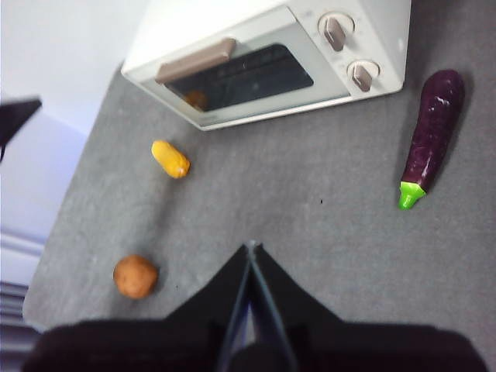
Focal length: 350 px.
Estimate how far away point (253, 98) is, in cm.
52.5
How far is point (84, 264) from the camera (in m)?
0.748
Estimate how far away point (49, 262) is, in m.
0.841
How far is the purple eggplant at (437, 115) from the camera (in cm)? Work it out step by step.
True span ~ 14.9 cm
Opposite edges: (418, 197), (448, 70)
Span in the image = sqrt((448 - 418)**2 + (197 - 70)**2) = 130 px
Depth = focal length * true span / span in the image = 350 * 14.9 / 130 = 40.1 cm
